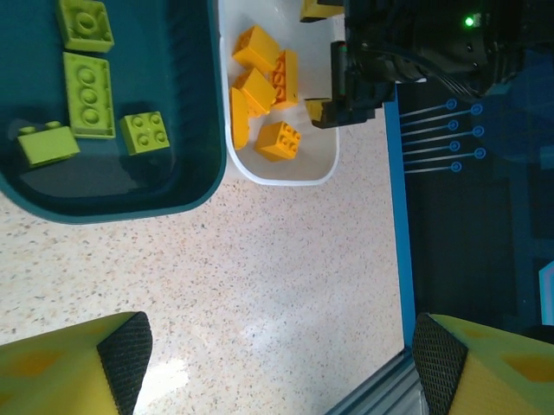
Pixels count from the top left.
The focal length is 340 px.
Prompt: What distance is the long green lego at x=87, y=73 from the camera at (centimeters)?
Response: Its depth is about 26.8 centimeters.

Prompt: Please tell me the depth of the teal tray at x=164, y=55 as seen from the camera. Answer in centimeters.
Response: Roughly 32.1 centimeters.

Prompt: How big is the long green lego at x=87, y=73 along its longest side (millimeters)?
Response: Probably 65 millimeters.

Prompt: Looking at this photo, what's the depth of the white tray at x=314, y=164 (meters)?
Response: Depth: 0.407 meters.

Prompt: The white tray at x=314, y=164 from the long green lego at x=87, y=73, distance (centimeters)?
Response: Roughly 24.8 centimeters.

